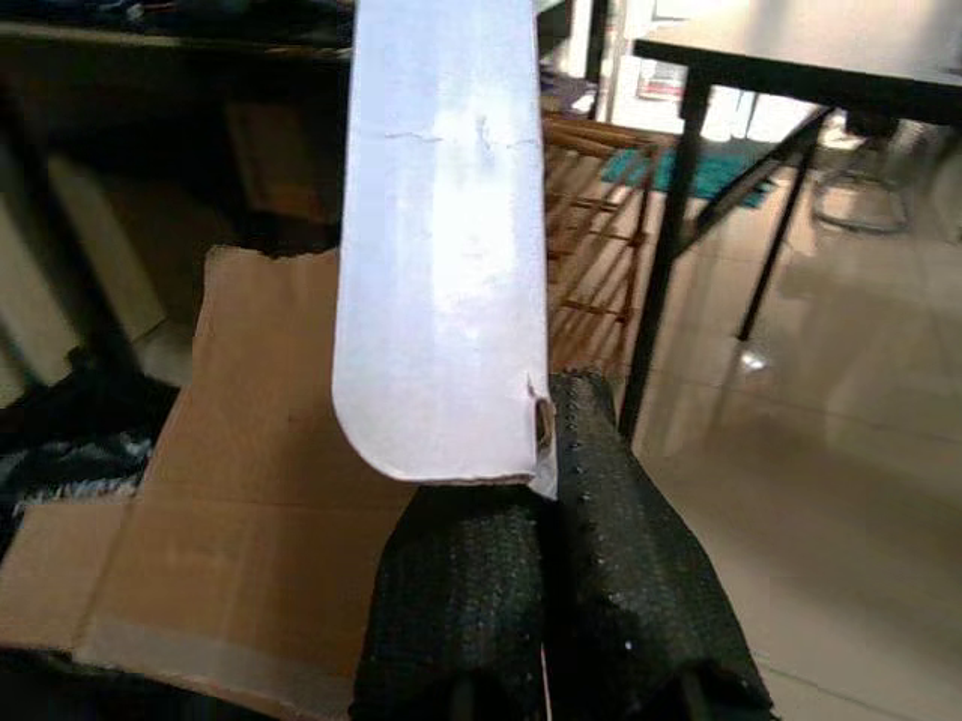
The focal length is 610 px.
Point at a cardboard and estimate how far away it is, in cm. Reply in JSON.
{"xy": [229, 592], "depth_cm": 13.6}
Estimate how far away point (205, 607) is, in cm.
13.7
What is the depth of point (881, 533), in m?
0.868
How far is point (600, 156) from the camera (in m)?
0.885
